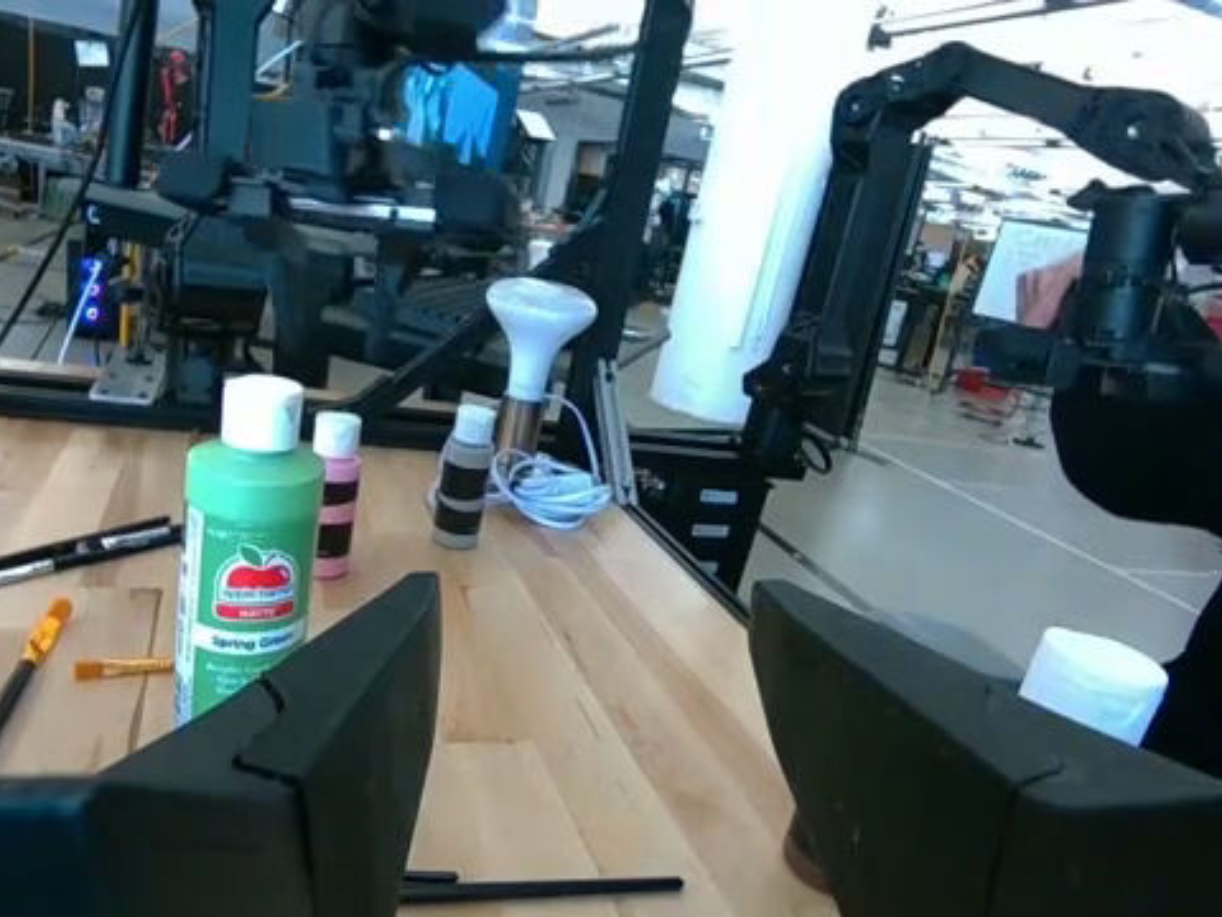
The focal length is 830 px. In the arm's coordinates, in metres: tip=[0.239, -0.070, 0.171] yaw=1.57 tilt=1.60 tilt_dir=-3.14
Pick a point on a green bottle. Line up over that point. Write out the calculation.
Green bottle: pixel (248, 574)
Where the gripper would land: below the picture
Gap right in the picture: about -0.093 m
Gap up in the picture: about 0.172 m
Picture right, in the arm's axes = (cos(yaw), sin(yaw)) = (cos(1.57), sin(1.57)) = (0.001, 1.000)
Picture up, in the arm's axes = (-sin(yaw), cos(yaw)) = (-1.000, 0.001)
Move = gap right * picture right + gap up * picture up = -0.093 * (0.001, 1.000) + 0.172 * (-1.000, 0.001) = (-0.172, -0.093) m
Goal = tip + move = (0.239, -0.070) + (-0.172, -0.093) = (0.067, -0.163) m
Distance to move = sqrt((-0.172)^2 + (-0.093)^2) = 0.196 m
Lined up to begin with (within 0.02 m)? 0.196 >= 0.02, so no
